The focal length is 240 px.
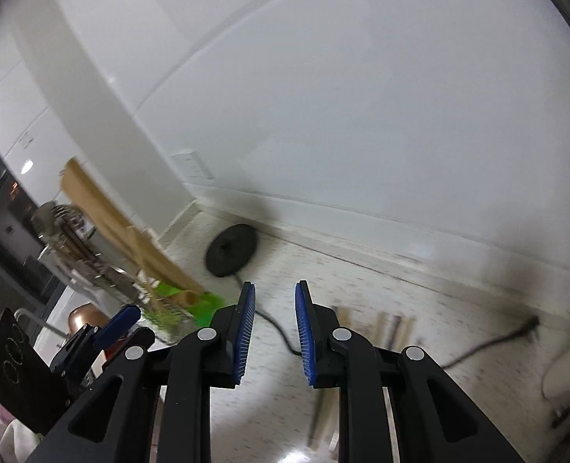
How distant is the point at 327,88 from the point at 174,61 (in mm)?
266

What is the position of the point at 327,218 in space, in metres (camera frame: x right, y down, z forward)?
(0.072, -0.023, 0.405)

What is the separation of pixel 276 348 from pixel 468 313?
1.076 feet

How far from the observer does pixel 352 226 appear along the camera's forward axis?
375mm

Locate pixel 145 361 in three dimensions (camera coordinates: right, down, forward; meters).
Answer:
(-0.045, 0.043, 0.061)

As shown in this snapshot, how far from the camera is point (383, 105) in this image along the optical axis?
186 mm

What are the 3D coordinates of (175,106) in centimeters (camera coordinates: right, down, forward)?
(-21.6, -25.1, 39.9)

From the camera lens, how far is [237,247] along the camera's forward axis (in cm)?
58.0

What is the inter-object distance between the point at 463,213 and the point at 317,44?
0.755 ft

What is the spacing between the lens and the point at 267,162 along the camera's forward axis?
38.0 cm

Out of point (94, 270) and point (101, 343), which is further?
point (94, 270)

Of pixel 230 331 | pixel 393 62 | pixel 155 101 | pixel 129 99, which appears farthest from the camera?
pixel 129 99

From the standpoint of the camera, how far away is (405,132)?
0.636 feet

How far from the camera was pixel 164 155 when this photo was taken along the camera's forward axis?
2.229 ft

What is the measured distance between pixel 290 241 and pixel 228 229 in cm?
19.7

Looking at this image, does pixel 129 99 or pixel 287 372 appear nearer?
pixel 287 372

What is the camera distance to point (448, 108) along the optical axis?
0.14m

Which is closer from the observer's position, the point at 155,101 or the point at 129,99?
the point at 155,101

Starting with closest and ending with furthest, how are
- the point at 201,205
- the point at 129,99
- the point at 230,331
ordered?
the point at 230,331, the point at 129,99, the point at 201,205

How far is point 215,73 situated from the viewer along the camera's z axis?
26.9cm

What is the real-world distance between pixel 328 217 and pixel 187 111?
1.073 feet

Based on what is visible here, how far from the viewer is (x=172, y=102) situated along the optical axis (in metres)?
0.39

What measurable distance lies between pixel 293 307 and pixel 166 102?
1.595 ft
